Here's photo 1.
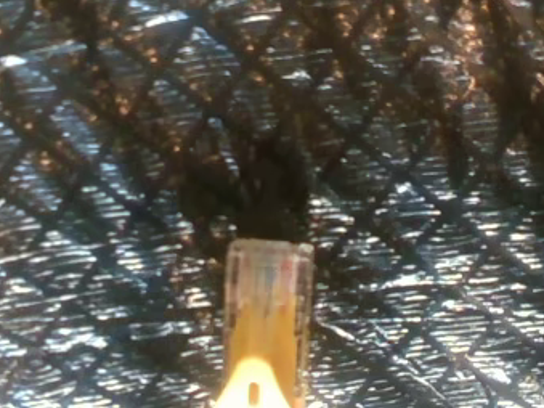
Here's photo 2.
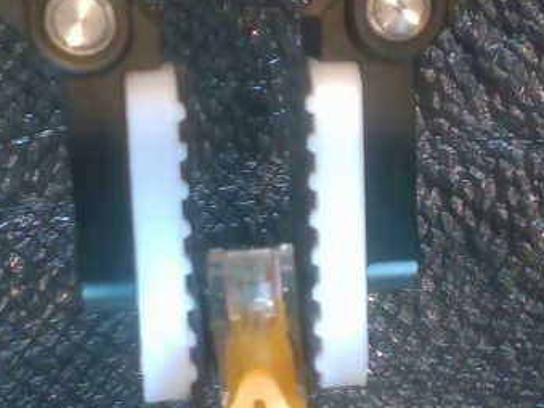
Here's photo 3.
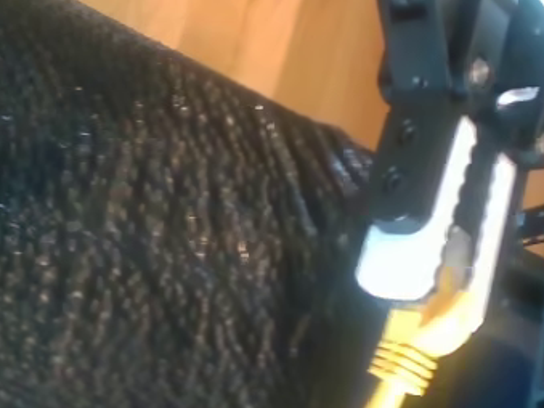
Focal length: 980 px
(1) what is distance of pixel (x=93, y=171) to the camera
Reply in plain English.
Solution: Pixel (x=93, y=171) sits 56.4 cm from the camera.
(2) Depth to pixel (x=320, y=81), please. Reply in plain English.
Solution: Relative to the camera, pixel (x=320, y=81) sits at a depth of 79.9 cm.
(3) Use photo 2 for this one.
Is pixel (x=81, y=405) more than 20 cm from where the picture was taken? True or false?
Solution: true
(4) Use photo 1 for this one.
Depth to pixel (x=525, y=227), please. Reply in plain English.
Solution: The distance between the lens and pixel (x=525, y=227) is 14.4 cm.
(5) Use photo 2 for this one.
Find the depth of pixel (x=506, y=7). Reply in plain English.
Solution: Seen from the camera, pixel (x=506, y=7) lies at a depth of 45.9 cm.
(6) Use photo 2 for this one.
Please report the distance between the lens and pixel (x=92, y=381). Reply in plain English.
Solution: Measured from the camera, pixel (x=92, y=381) is 42.2 cm away.
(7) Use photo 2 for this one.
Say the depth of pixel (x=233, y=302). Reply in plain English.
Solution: Measured from the camera, pixel (x=233, y=302) is 12.8 cm away.
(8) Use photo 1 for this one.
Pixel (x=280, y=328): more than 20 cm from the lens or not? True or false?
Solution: false
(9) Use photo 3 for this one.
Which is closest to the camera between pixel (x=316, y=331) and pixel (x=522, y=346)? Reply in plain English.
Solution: Comparing how far pixel (x=316, y=331) and pixel (x=522, y=346) are from the camera, the nearer is pixel (x=316, y=331).
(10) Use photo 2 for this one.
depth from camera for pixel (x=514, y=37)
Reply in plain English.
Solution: Pixel (x=514, y=37) lies at roughly 45.7 cm from the camera.
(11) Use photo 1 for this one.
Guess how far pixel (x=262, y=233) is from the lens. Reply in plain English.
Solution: The distance between the camera and pixel (x=262, y=233) comes out to 14.1 cm.
